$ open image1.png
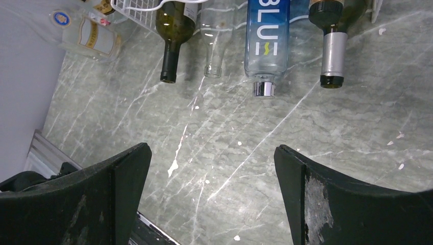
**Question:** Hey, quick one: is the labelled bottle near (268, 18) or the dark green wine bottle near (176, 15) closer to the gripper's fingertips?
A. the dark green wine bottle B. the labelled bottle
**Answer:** B

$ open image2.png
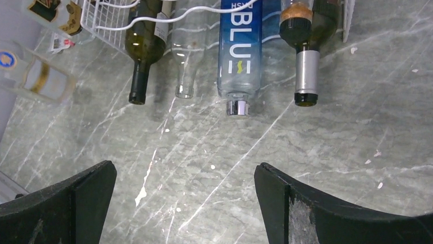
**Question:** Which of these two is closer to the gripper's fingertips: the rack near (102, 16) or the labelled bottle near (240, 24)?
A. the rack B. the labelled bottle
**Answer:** B

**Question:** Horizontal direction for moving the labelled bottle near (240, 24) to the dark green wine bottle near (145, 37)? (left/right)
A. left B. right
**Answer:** A

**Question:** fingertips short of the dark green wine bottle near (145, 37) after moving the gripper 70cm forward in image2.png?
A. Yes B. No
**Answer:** B

